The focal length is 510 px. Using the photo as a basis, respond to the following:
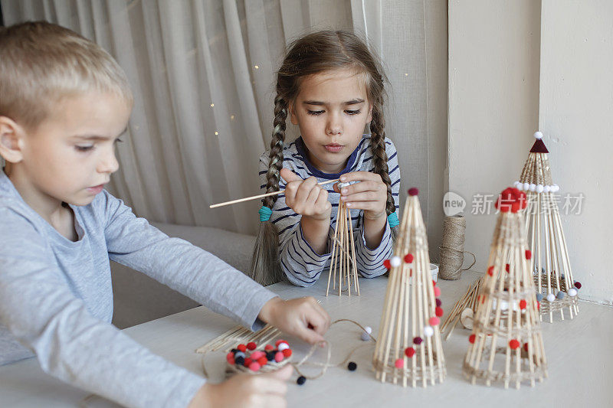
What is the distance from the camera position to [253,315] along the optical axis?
86cm

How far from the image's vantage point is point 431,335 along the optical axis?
68cm

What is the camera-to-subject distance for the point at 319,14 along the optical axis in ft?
4.74

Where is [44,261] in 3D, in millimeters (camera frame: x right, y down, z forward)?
(-364, 80, 711)

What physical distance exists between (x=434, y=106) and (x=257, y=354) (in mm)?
797

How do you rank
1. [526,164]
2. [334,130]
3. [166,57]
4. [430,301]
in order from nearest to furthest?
[430,301]
[526,164]
[334,130]
[166,57]

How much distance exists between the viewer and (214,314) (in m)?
0.98

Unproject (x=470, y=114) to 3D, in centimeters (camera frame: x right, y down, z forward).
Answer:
(36, -20, 112)

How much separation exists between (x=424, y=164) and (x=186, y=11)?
112 cm

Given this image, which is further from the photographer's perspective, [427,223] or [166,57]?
[166,57]

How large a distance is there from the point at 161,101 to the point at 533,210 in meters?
1.61

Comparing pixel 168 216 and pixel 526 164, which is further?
pixel 168 216

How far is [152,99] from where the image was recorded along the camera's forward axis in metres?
2.20

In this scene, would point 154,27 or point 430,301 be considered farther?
point 154,27

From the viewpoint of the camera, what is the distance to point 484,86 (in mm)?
1085

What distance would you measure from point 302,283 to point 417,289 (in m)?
0.48

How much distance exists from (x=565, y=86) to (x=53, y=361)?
0.95 m

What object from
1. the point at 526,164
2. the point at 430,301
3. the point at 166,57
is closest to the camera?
the point at 430,301

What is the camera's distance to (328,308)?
986 millimetres

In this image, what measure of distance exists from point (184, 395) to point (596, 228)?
79 centimetres

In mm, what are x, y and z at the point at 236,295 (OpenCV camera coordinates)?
(-120, 156, 879)

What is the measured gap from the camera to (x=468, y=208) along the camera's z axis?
1.15 meters

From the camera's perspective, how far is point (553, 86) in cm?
96
